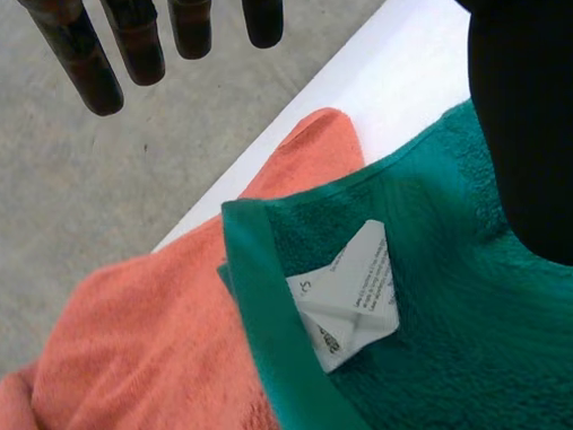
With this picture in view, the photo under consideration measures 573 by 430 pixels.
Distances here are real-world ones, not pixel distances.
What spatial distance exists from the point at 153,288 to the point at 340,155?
0.188m

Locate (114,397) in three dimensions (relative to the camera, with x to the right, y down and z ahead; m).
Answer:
(-0.112, 0.119, 0.285)

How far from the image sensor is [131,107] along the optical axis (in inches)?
22.18

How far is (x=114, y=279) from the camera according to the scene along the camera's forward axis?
382 mm

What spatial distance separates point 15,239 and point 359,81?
45.3 cm

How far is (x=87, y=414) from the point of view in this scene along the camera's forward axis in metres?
0.282

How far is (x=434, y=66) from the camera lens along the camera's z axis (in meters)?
0.345

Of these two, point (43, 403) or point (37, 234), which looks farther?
point (37, 234)

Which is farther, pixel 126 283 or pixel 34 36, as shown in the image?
pixel 34 36

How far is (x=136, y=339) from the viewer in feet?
1.102

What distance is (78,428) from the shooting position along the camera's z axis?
0.276 meters

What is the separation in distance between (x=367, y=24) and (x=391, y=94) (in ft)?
1.065

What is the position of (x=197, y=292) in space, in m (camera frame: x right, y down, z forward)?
(-0.068, 0.059, 0.336)

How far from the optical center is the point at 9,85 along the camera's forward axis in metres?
0.510

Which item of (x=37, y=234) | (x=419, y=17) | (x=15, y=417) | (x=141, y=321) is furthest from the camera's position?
(x=37, y=234)

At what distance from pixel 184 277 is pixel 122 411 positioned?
11.7 centimetres

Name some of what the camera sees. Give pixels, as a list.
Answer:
- creased white label (347, 295)

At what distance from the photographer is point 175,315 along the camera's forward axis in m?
0.335
